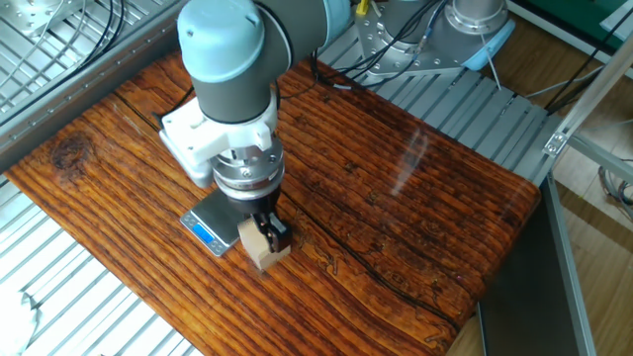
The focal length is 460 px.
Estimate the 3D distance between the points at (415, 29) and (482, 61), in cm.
15.3
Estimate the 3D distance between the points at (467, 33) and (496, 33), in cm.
5.5
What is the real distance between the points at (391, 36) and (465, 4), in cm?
22.9
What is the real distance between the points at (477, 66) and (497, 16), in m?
0.110
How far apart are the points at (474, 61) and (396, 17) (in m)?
0.190
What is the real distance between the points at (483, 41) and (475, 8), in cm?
8.5
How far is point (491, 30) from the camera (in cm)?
83.2
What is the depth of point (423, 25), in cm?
91.9
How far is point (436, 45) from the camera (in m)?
0.936
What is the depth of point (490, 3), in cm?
77.3
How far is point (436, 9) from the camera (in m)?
0.894
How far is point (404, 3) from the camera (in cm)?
91.6
